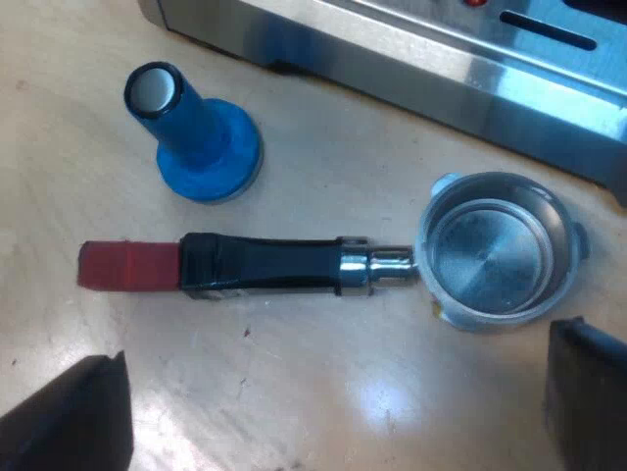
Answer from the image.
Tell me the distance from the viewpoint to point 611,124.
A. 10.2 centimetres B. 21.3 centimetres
B
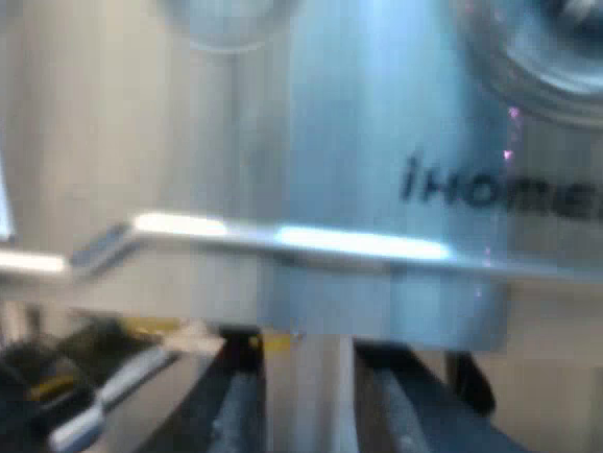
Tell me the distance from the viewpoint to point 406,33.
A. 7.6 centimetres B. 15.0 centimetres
A
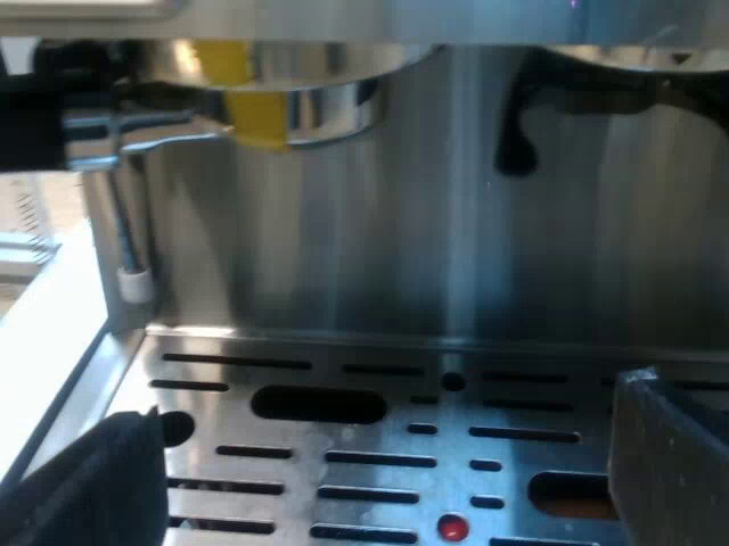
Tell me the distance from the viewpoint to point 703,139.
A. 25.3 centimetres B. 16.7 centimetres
A
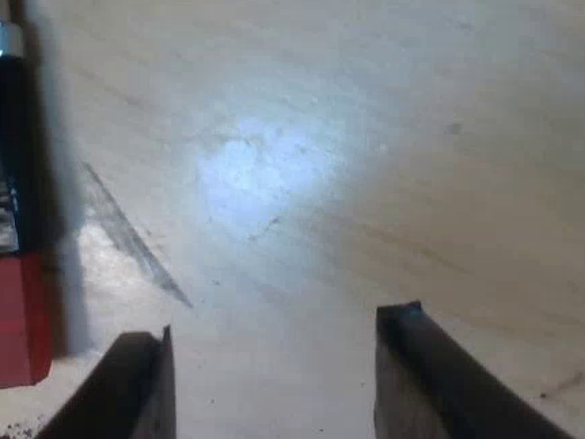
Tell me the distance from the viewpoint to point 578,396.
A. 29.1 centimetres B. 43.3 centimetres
A
